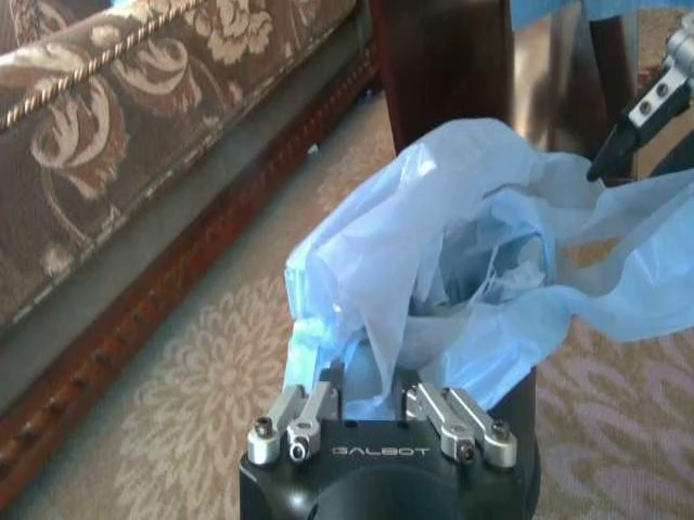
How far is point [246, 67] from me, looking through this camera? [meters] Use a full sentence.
Relative to the camera, point [246, 67] sits at a depth of 0.750 m.

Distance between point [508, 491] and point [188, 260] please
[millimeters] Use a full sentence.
distance from point [508, 491] to point [188, 260] is roughly 748 mm

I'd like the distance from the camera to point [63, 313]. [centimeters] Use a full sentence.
Point [63, 313] has a depth from the camera of 57.9 cm.

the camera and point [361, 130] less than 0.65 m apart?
No.

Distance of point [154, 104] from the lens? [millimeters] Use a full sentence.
Along the camera's viewing axis, point [154, 104] is 606 mm out.

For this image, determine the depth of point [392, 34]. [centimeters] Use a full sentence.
Along the camera's viewing axis, point [392, 34] is 68.2 cm out.

